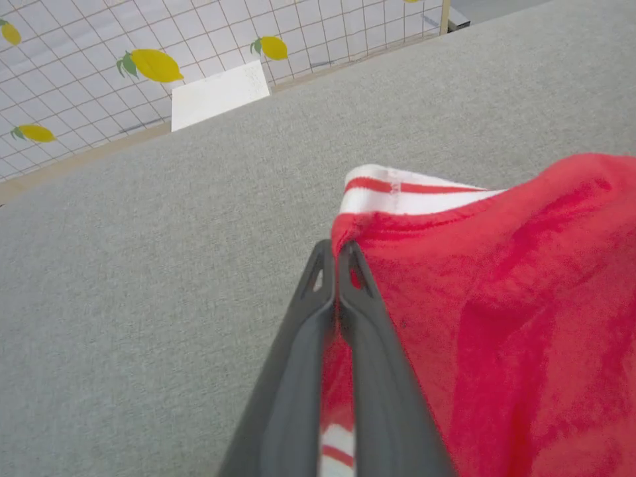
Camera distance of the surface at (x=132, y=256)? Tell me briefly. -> Depth: 23.4 centimeters.
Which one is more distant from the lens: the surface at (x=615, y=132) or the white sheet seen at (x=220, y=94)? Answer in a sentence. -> The white sheet seen at (x=220, y=94) is farther.
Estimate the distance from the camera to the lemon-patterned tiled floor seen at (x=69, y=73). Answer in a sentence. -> The camera is 64.5 centimeters from the lemon-patterned tiled floor seen at (x=69, y=73).
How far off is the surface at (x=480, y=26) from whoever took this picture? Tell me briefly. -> Roughly 29.9 centimeters.
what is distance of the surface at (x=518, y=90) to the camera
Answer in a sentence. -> The camera is 23.5 centimeters from the surface at (x=518, y=90).
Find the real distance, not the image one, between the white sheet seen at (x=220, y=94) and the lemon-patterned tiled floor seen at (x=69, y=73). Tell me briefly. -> 30.5 centimeters
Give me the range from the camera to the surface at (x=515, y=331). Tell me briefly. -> Roughly 15.1 centimeters from the viewpoint.
